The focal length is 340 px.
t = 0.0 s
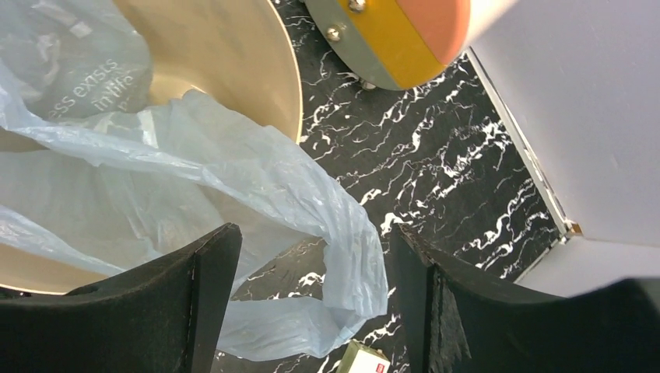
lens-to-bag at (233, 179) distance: 168 millimetres
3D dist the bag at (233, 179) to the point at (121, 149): 53 millimetres
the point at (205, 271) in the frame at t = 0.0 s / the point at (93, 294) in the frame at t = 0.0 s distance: 38 millimetres
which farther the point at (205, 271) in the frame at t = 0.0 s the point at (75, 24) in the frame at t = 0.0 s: the point at (75, 24) in the frame at t = 0.0 s
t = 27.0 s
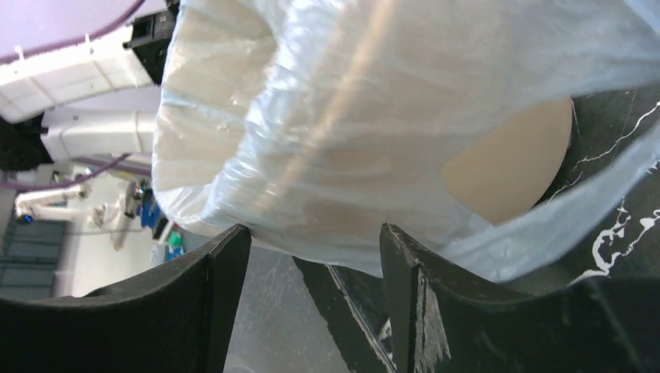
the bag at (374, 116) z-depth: 126 millimetres
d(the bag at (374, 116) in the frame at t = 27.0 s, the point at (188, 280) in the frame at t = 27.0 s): 83 millimetres
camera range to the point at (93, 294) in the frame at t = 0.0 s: 71 millimetres
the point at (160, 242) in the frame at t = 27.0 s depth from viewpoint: 962 millimetres
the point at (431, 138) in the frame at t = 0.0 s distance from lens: 552 millimetres
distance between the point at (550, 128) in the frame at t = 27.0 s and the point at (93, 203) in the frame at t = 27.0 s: 1531 millimetres
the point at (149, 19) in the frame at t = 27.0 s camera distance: 379 millimetres
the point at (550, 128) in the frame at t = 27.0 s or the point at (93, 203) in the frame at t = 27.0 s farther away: the point at (93, 203) in the frame at t = 27.0 s
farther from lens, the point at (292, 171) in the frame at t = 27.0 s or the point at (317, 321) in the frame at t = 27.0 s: the point at (317, 321) in the frame at t = 27.0 s
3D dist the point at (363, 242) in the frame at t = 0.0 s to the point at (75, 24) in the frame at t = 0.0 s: 255 millimetres
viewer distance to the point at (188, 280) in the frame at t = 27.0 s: 86 millimetres
